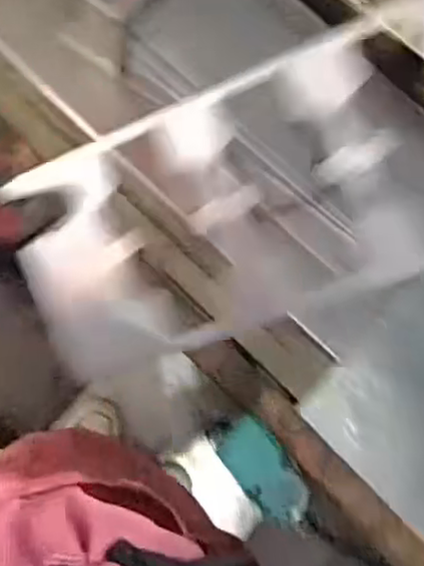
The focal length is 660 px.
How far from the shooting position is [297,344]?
1.972ft

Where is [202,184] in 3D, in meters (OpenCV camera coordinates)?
(-0.005, -0.051, 0.341)

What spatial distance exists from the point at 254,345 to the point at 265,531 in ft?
2.688

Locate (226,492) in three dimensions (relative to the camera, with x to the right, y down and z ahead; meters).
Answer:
(0.017, 0.371, 1.359)

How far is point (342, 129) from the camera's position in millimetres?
321

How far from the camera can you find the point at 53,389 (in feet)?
4.340

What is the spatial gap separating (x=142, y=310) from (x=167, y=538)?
21.3 cm

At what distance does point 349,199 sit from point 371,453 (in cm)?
32.4

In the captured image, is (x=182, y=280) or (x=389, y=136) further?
(x=182, y=280)

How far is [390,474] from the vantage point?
602mm

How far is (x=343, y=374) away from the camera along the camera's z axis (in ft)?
1.972

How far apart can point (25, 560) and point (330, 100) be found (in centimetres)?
33.3

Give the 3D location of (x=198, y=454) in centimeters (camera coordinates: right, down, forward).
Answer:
(-3.2, 31.1, 137.4)

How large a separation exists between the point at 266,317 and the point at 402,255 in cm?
7.5

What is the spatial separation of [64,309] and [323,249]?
0.142m

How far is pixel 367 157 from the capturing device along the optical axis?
32.4cm

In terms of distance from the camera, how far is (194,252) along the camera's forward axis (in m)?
0.353

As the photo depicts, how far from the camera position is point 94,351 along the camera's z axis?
0.374 meters

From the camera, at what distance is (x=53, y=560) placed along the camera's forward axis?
44.6cm
